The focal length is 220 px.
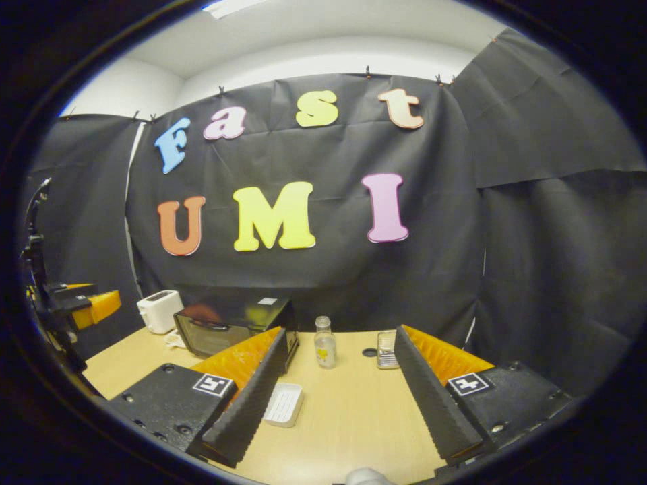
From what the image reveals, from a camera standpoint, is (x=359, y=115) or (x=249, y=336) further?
(x=359, y=115)

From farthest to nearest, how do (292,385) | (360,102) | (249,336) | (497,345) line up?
(360,102) → (497,345) → (249,336) → (292,385)

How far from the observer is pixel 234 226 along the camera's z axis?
0.891 meters

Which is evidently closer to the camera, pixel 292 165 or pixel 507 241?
pixel 507 241

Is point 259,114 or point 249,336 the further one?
point 259,114

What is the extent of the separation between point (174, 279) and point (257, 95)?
1172 millimetres

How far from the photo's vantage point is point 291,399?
38.0 centimetres

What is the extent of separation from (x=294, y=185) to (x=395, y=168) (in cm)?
42.0

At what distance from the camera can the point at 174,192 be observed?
90.4 centimetres

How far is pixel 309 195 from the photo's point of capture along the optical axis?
0.856 m

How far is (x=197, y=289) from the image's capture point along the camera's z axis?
0.914m

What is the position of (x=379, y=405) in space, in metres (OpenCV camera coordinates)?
(0.120, 0.423, 0.349)

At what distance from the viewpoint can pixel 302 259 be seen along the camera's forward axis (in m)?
0.865

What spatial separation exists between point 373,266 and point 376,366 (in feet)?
1.441

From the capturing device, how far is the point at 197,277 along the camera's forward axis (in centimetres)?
92.0

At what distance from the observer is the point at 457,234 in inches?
30.50

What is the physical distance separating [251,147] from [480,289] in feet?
4.109

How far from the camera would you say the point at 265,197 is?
0.875m

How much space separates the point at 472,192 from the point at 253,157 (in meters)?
0.968

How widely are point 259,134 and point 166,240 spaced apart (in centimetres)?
77.1

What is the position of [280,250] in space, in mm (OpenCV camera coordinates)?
(-176, 35, 878)

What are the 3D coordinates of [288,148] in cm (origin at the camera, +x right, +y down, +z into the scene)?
(-15.7, -46.0, 84.8)

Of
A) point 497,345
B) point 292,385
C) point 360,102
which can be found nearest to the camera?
point 292,385
